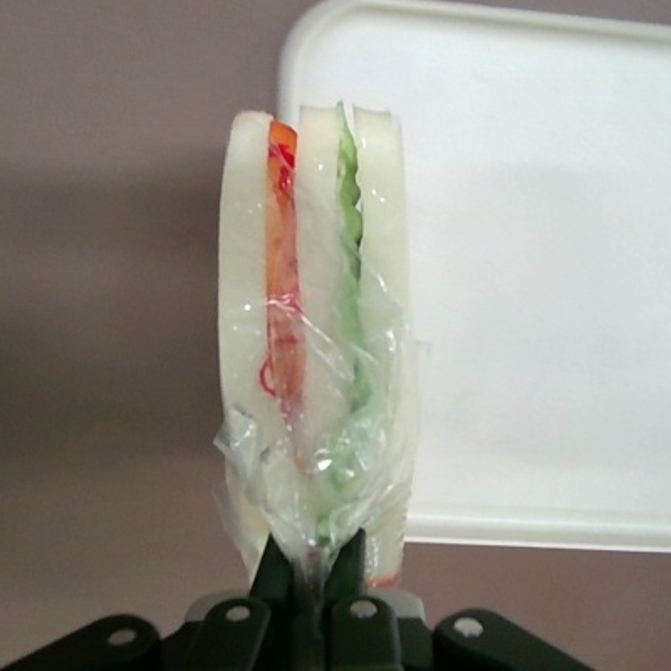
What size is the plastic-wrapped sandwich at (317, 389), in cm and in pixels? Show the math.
True span ≈ 13.0 cm
Opposite edges: (315, 578), (320, 109)
Span in the image = sqrt((320 - 315)^2 + (578 - 109)^2) = 469 px
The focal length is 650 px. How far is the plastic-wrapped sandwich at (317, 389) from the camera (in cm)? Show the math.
Distance from the camera = focal length * true span / span in the image = 650 * 13.0 / 469 = 18.0 cm
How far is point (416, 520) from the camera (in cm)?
37.0
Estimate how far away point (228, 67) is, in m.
0.288
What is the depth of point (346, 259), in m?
0.175
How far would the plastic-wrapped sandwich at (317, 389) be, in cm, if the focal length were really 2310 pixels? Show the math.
Distance from the camera = focal length * true span / span in the image = 2310 * 13.0 / 469 = 64.0 cm
